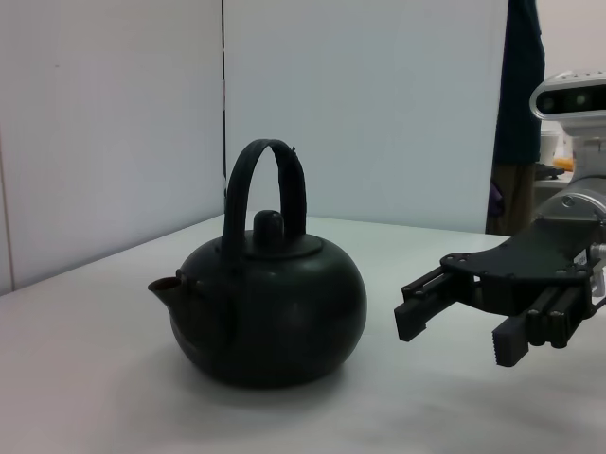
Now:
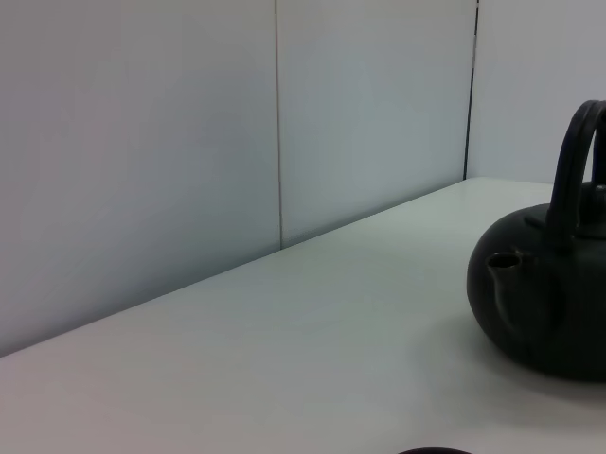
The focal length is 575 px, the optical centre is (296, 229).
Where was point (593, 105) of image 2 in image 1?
[259, 143]
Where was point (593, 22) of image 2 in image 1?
[321, 72]
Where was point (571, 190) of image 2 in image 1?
[238, 217]
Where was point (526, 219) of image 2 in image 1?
[216, 246]
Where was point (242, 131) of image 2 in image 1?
out of view
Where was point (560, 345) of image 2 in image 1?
[236, 358]
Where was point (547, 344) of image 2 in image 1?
[227, 359]
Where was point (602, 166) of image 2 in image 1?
[285, 197]
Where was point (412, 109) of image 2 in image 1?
[163, 145]
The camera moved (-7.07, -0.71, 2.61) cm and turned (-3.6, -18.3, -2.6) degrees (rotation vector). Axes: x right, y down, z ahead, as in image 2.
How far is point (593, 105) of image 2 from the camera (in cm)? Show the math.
Match in image 1: (259, 143)
Lens distortion: small
Without the rotation = (259, 143) rotated by (3.6, 18.3, 2.6) degrees = (452, 105)
Shift in x = 452 − 593 = -141 px
Pixels from centre = 452 − 296 = 156 px
Depth = (focal length × move right − pixels from centre × move ahead) ÷ shift = (575 × (-7.07) − 156 × 2.61) ÷ (-141) = (-4065.25 − 407.16) ÷ (-141) = -4472.41 ÷ (-141) = 31.7 cm
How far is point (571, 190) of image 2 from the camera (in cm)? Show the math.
Match in image 1: (238, 217)
Lens distortion: small
Without the rotation = (238, 217) rotated by (3.6, 18.3, 2.6) degrees = (425, 181)
Shift in x = 425 − 571 = -146 px
Pixels from centre = 425 − 296 = 129 px
Depth = (focal length × move right − pixels from centre × move ahead) ÷ shift = (575 × (-7.07) − 129 × 2.61) ÷ (-146) = (-4065.25 − 336.69) ÷ (-146) = -4401.94 ÷ (-146) = 30.2 cm
